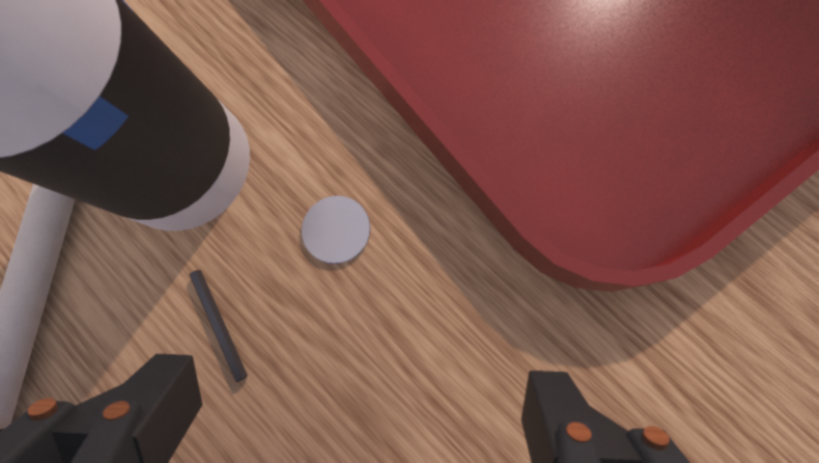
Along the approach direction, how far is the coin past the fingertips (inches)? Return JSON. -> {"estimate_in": 1.7}
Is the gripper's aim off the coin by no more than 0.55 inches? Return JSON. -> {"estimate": false}
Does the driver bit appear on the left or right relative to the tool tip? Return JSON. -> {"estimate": "left"}
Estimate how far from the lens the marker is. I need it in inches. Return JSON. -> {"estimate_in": 5.6}
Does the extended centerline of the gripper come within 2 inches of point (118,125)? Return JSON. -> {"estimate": false}
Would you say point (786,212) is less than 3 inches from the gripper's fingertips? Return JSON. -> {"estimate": false}
